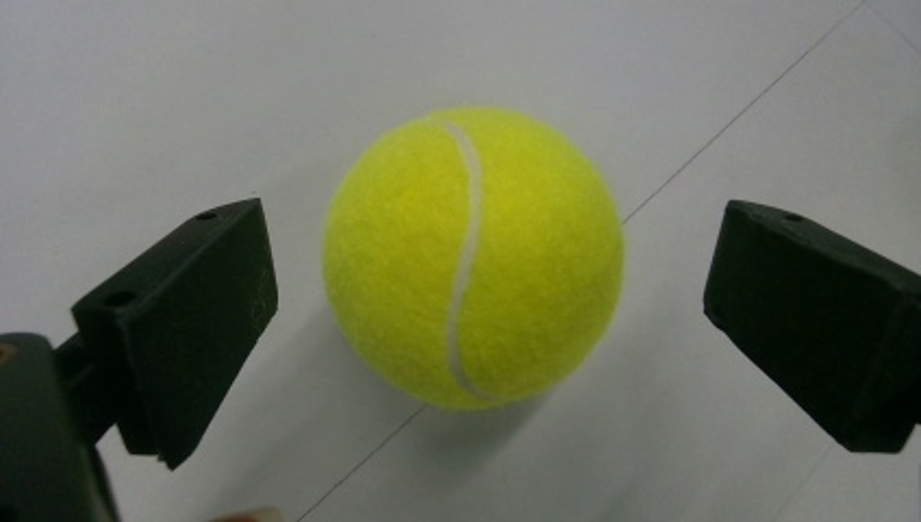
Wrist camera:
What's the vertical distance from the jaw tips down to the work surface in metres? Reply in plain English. To bring its tips level with the work surface, the hand must descend 0.036 m.
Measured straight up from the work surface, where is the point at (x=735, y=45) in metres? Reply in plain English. Relative to the work surface, the height of the point at (x=735, y=45) is 0.000 m.
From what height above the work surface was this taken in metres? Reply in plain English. The lens's height over the work surface is 0.139 m.
